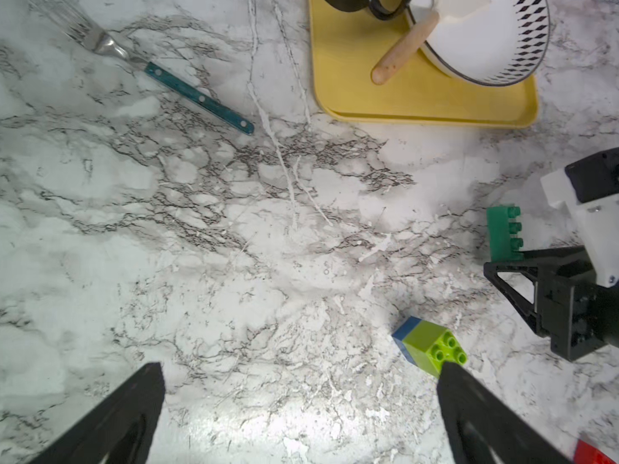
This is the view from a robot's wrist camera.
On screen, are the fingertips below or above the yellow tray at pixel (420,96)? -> below
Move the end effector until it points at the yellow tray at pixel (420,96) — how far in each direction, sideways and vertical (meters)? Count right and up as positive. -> [0.15, 0.05]
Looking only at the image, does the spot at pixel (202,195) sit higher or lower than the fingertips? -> higher
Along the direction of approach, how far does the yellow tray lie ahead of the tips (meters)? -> 0.30
